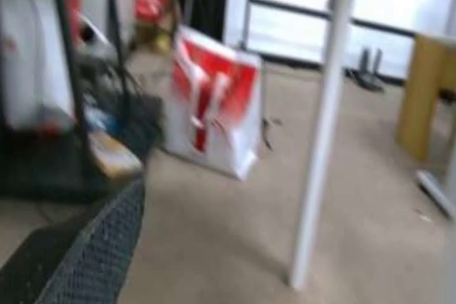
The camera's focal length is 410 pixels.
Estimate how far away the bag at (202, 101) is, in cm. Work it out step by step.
Physical size ≈ 31.0 cm
Endpoints: (167, 95), (260, 111)
Size in pixels = √((260 − 167)² + (111 − 95)²) = 94 px
Distance from the camera = focal length × physical size ÷ size in pixels = 410 × 31.0 ÷ 94 = 135.2 cm
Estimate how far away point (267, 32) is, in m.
2.930
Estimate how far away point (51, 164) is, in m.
1.024
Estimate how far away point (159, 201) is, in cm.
113.0
